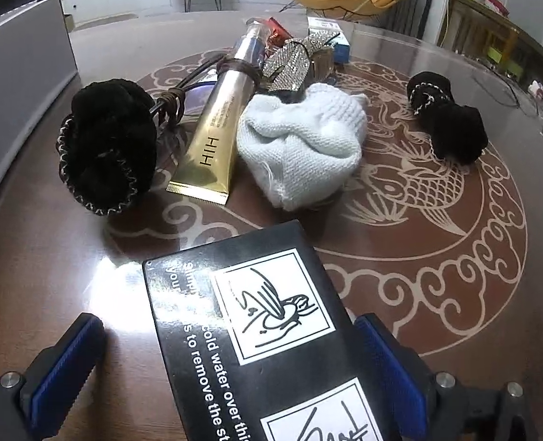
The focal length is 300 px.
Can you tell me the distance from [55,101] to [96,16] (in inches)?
111.97

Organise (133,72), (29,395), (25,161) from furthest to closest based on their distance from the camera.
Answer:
1. (133,72)
2. (25,161)
3. (29,395)

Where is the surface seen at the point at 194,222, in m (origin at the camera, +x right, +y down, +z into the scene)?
(-0.038, 0.001, 0.143)

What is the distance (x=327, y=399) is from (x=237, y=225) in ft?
0.309

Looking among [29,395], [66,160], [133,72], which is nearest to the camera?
[29,395]

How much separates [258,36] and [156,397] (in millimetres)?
217

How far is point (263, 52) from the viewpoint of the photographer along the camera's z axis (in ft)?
0.585

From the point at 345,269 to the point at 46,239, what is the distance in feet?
0.515

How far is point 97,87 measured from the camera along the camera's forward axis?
0.101 metres

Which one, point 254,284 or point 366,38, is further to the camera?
point 366,38

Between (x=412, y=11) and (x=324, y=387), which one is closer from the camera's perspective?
(x=324, y=387)

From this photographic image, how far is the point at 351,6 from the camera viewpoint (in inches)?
56.80

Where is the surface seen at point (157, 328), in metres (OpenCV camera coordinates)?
(-0.033, 0.032, 0.078)

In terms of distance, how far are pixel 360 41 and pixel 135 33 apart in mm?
326

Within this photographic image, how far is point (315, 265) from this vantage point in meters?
0.097

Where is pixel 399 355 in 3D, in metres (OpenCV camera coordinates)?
(0.041, 0.041, 0.079)

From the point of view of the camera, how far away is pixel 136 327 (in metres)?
0.108

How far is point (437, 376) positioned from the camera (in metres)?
0.068

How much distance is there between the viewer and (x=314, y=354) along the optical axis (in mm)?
78

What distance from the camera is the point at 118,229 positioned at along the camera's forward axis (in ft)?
0.444

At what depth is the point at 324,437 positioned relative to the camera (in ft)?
0.207

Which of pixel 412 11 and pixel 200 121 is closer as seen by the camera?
pixel 200 121

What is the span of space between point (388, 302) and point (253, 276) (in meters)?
0.075
